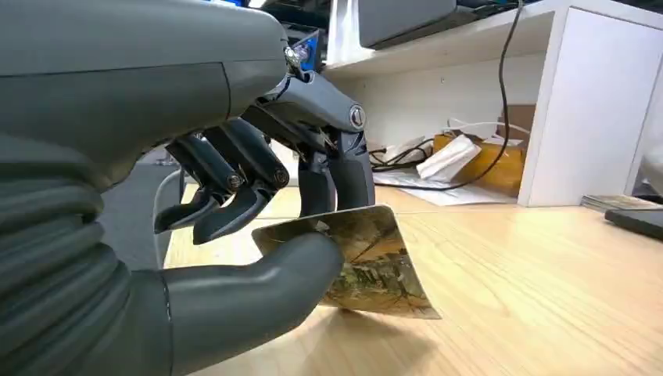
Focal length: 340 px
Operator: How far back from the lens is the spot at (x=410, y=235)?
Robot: about 296 millimetres
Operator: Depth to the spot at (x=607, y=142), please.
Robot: about 446 millimetres
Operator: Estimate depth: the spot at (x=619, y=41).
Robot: about 410 millimetres
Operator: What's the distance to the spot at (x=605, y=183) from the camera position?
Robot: about 465 millimetres
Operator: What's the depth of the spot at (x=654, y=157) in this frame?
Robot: about 608 millimetres
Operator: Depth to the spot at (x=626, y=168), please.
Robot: about 473 millimetres
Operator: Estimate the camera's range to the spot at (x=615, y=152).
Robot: about 458 millimetres
